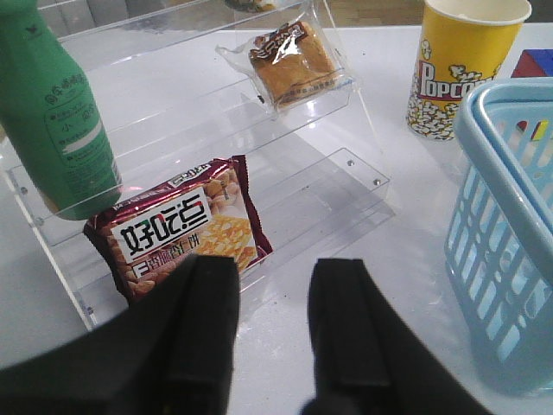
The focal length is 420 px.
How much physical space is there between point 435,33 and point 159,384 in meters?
0.53

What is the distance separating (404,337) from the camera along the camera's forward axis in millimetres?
82

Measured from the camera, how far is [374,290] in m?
0.10

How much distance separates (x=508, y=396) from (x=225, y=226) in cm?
28.2

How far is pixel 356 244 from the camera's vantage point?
476mm

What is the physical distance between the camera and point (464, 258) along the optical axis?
1.309ft

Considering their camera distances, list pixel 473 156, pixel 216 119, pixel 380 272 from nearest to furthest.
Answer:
pixel 473 156, pixel 380 272, pixel 216 119

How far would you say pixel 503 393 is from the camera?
1.187ft

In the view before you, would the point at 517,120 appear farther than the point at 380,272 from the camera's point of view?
No

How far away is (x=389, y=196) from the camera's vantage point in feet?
1.73

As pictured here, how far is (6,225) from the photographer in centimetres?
49.4

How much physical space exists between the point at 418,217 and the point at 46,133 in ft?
1.29

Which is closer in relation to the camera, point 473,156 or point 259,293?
point 473,156

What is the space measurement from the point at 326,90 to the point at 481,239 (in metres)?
0.21

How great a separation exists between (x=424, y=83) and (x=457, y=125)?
0.24m

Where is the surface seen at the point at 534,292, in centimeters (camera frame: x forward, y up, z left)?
(29.3, -7.2, -17.7)

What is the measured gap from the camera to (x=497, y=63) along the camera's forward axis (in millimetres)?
512

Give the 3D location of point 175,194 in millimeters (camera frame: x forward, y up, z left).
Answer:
(353, -5, 84)

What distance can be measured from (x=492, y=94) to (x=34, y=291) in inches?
18.44

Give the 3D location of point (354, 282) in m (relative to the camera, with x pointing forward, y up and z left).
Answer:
(0.101, -0.022, -0.018)

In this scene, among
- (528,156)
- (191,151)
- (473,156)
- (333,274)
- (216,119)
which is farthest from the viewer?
(216,119)

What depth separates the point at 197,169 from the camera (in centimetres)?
37.6
